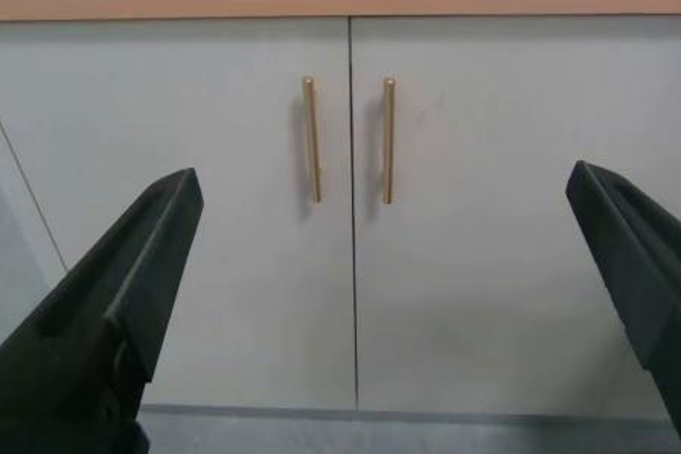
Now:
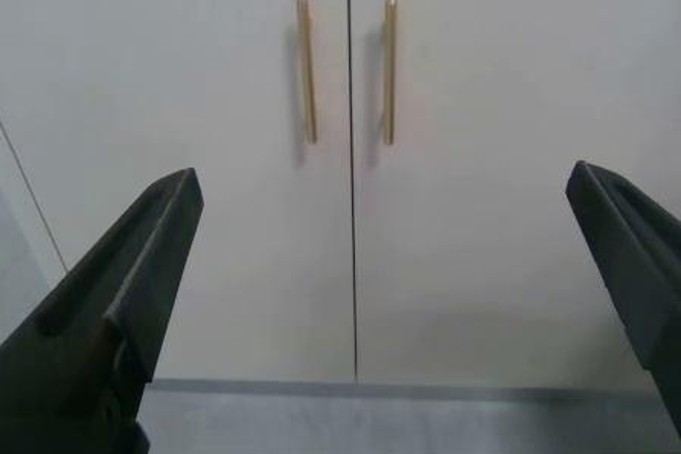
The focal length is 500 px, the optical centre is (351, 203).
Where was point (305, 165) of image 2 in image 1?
[309, 217]
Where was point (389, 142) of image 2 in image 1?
[387, 201]
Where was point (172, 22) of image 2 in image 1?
[187, 93]
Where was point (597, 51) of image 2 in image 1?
[581, 120]
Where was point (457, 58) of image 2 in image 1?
[451, 126]
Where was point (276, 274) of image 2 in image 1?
[281, 312]
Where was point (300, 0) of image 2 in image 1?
[306, 79]
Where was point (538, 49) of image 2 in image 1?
[526, 118]
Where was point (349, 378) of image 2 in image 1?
[350, 402]
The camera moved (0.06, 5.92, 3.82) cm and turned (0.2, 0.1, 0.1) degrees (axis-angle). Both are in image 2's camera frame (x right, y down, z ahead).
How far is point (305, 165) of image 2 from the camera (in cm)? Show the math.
In image 1: (309, 217)
Lens distortion: small
Without the rotation = (309, 217) rotated by (-0.2, -0.1, -0.1) degrees = (308, 219)
Disparity in y = 219 - 165 = 54 px
Pixels from centre = 219 - 203 = 16 px
Depth = (focal length * move down - pixels from centre * move ahead) / disparity = (500 * 5.92 - 16 * 3.82) / 54 = (2960 - 61.12) / 54 = 2898.88 / 54 = 53.7 cm
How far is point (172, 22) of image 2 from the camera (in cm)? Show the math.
In image 1: (187, 93)
Lens distortion: small
Without the rotation = (187, 93) rotated by (-0.2, -0.1, -0.1) degrees = (186, 95)
Disparity in y = 95 - 22 = 73 px
Pixels from centre = 95 - 203 = -108 px
Depth = (focal length * move down - pixels from centre * move ahead) / disparity = (500 * 5.92 - (-108) * 3.82) / 73 = (2960 - (-412.56)) / 73 = 3372.56 / 73 = 46.2 cm
